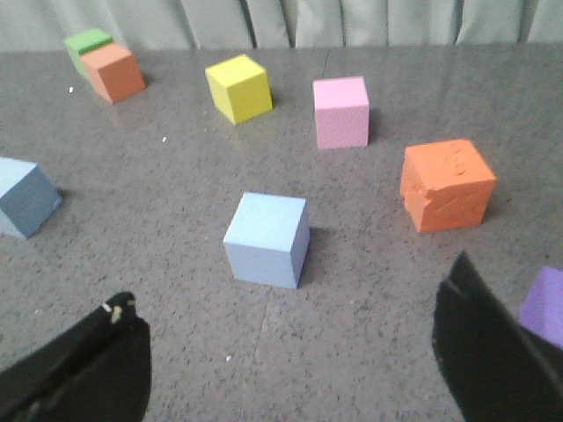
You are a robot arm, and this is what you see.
For a 0.04 m opening, is the rough block at (340, 98) narrow enough?
Options: No | Yes
Answer: No
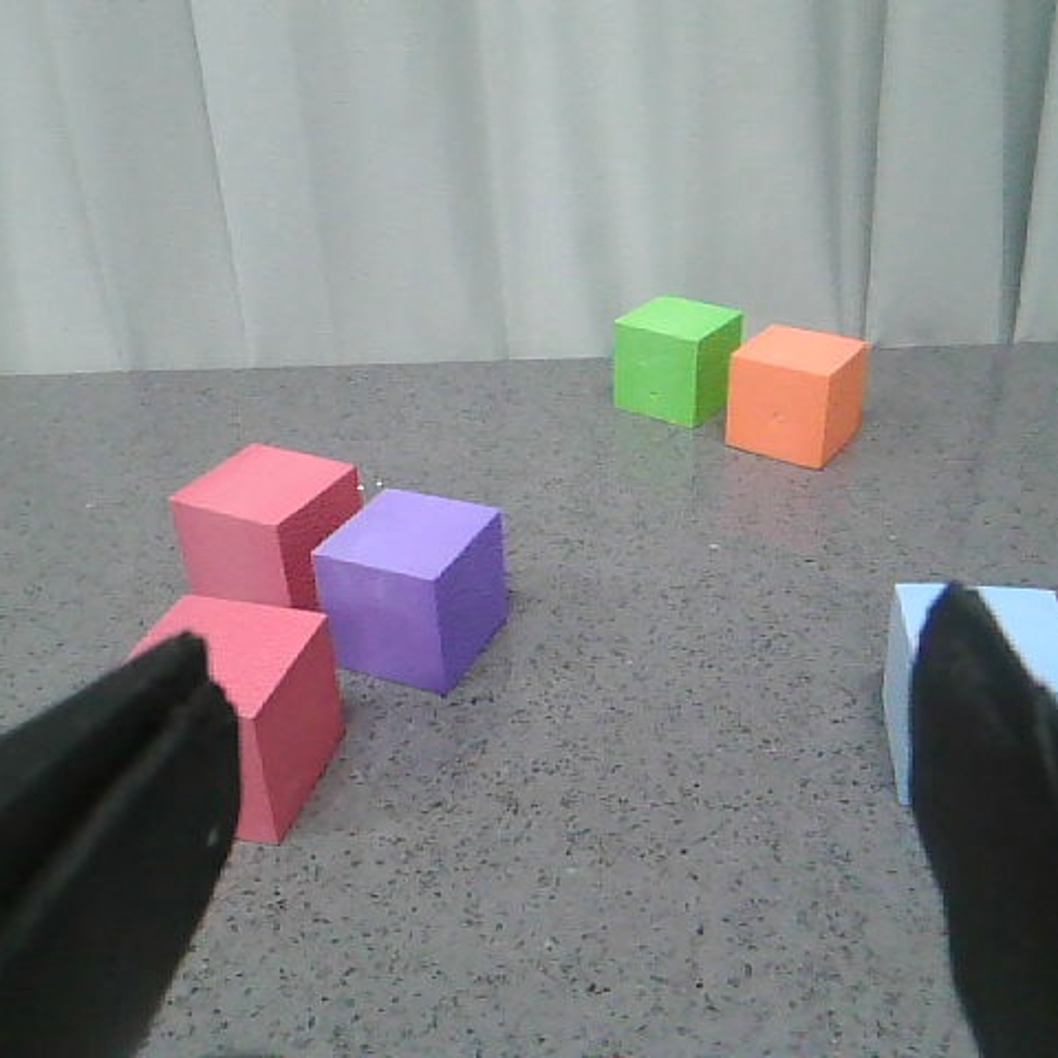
For a 0.06 m opening, is the smoother block at (796, 380) narrow enough?
Options: No | Yes
Answer: No
